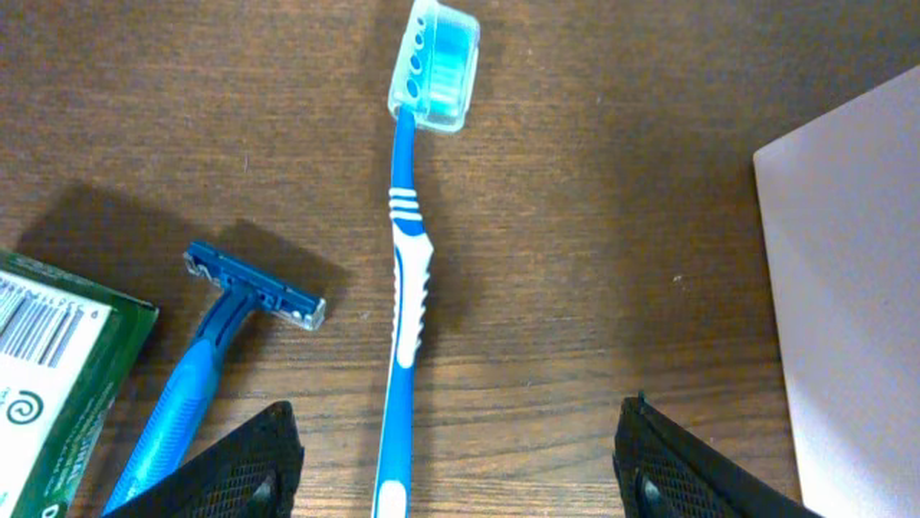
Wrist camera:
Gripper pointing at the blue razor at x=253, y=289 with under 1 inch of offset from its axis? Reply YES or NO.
NO.
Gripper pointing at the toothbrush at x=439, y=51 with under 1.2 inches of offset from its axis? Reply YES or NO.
NO.
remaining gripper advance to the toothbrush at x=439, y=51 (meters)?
0.081 meters more.
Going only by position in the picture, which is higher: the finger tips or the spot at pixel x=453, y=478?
In the picture, the finger tips appear higher than the spot at pixel x=453, y=478.
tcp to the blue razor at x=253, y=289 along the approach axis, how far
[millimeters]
42 millimeters more.
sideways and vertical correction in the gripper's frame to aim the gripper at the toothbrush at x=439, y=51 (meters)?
Shift 0.006 meters left and 0.067 meters up.
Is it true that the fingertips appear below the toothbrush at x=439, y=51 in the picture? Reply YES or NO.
YES.
